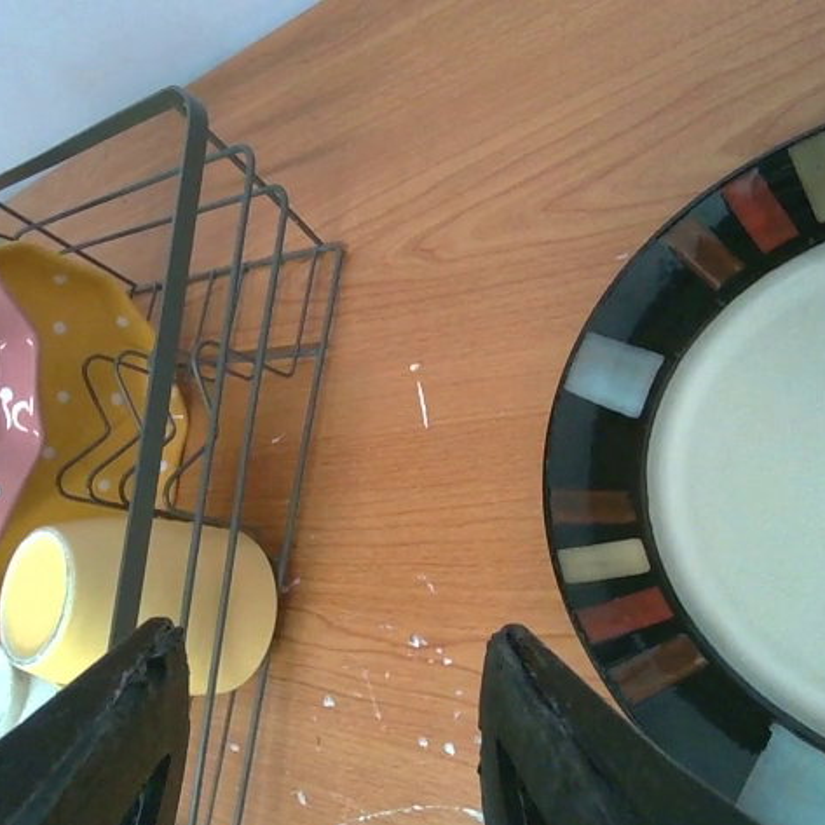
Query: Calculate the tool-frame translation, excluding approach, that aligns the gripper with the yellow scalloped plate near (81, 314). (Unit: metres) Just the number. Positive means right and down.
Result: -0.144, 0.054
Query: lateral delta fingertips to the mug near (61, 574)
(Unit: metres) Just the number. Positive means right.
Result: -0.108
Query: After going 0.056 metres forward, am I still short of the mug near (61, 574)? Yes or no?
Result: yes
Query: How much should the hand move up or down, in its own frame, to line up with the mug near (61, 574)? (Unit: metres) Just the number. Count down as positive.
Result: 0.108
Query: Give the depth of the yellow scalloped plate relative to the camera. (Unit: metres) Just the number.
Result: 0.382
